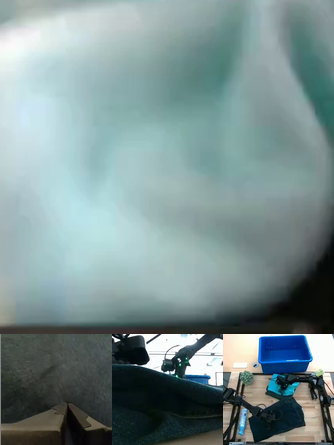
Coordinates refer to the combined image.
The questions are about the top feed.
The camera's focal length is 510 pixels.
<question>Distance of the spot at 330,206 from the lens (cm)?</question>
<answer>approx. 8 cm</answer>
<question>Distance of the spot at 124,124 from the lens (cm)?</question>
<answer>approx. 10 cm</answer>
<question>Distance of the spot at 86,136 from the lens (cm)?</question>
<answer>approx. 10 cm</answer>
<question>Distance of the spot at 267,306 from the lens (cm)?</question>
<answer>approx. 6 cm</answer>
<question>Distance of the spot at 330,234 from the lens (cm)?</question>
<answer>approx. 8 cm</answer>
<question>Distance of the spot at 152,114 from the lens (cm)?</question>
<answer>approx. 10 cm</answer>
